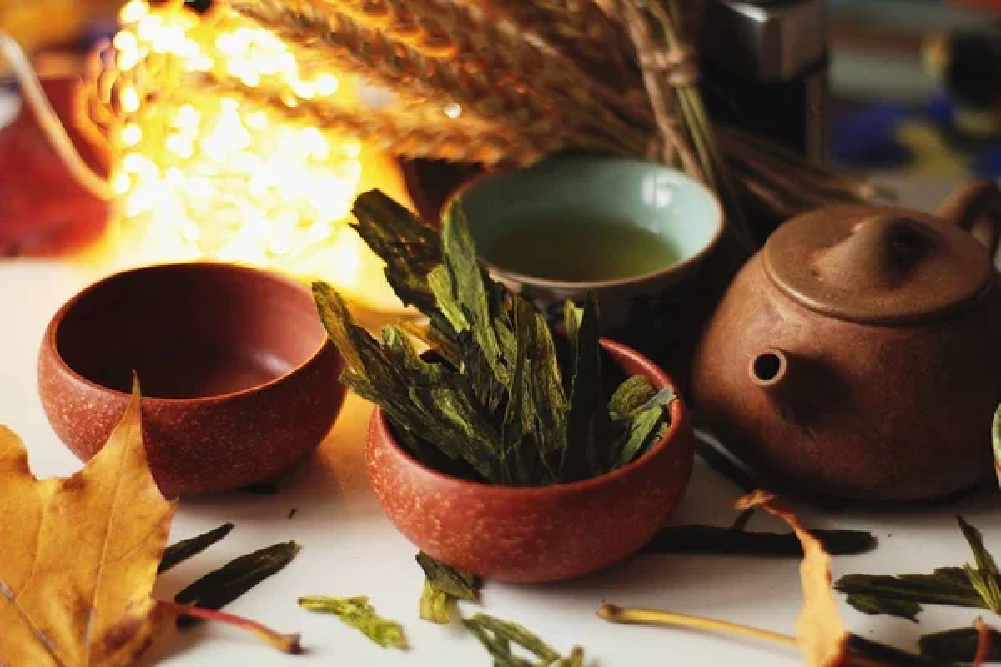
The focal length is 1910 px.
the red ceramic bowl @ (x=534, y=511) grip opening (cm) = 6
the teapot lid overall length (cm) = 5
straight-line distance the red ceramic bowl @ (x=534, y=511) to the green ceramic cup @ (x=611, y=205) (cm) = 13
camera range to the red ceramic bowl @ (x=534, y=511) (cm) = 37
